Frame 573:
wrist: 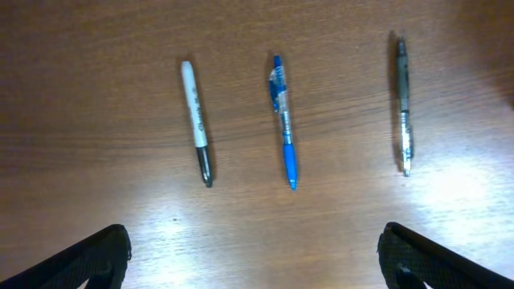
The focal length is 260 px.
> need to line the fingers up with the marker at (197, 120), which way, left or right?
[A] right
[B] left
B
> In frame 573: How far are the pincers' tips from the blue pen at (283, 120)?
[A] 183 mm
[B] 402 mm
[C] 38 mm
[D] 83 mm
A
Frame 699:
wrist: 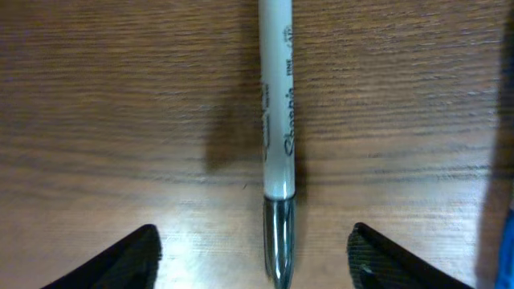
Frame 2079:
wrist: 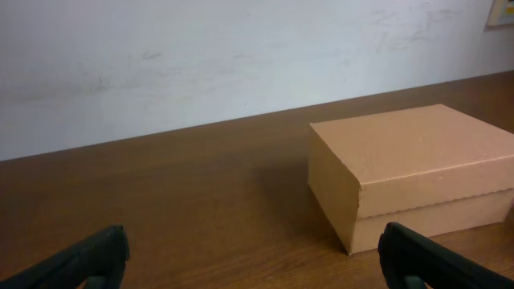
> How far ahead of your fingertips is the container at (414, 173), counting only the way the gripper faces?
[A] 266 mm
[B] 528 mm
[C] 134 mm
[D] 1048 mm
C
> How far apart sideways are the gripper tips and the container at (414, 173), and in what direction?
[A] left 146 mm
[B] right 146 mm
B
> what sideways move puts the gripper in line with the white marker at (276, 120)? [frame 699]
Right 8 mm
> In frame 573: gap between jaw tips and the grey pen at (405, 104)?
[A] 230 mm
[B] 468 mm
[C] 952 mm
A
